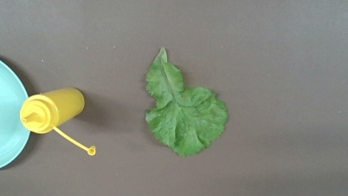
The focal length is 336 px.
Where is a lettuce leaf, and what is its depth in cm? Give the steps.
Position in the image: (184, 109)
Endpoints: (145, 80), (214, 140)
Apparent size = √((214 − 145)² + (140 − 80)²) = 91 px
True size ≈ 14.6 cm
Depth = focal length × true size ÷ apparent size = 336 × 14.6 ÷ 91 = 53.9 cm
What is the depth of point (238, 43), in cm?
51.0
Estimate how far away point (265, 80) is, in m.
0.52
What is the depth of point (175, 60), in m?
0.52
